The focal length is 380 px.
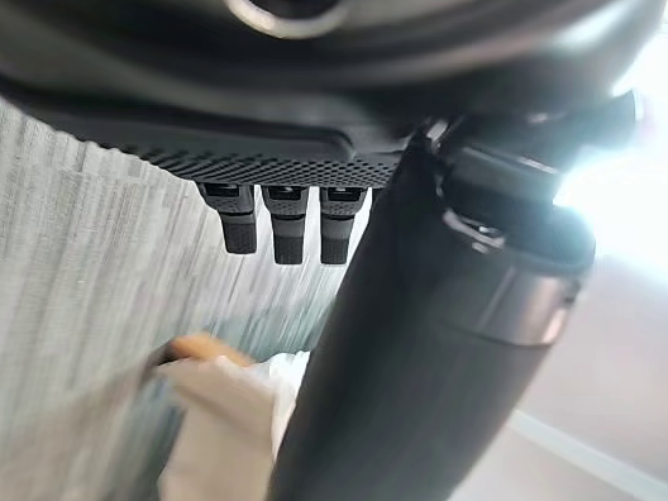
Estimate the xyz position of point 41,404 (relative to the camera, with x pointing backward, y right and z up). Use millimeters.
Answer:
(-848, -661, -347)

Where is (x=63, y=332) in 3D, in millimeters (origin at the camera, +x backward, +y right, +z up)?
(-806, -575, -174)

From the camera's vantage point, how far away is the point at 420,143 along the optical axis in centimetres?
6.6

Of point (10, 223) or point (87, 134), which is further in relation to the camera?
point (10, 223)

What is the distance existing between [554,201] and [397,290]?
3.2cm

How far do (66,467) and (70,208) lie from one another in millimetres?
737

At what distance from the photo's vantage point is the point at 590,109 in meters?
0.058

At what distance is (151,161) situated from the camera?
8.6 centimetres

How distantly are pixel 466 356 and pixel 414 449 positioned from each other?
0.074 ft

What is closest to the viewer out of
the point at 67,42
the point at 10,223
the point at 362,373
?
the point at 67,42

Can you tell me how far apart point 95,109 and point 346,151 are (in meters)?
0.041

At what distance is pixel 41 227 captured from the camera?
26.26 inches

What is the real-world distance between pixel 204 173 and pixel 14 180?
0.701m

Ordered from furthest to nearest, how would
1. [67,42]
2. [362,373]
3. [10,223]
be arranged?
[10,223] > [362,373] > [67,42]

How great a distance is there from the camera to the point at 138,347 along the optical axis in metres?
1.005

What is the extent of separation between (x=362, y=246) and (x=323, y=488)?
0.052 meters

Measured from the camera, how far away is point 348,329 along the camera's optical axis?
0.074 m

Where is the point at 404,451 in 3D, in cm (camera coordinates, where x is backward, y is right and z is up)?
(-7.2, 1.3, -3.8)

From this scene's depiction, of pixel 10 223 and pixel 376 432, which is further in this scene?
pixel 10 223

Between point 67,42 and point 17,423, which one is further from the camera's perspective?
point 17,423

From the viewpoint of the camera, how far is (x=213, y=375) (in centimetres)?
103.0

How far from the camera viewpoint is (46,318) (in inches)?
29.86

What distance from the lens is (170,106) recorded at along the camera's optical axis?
0.059 m
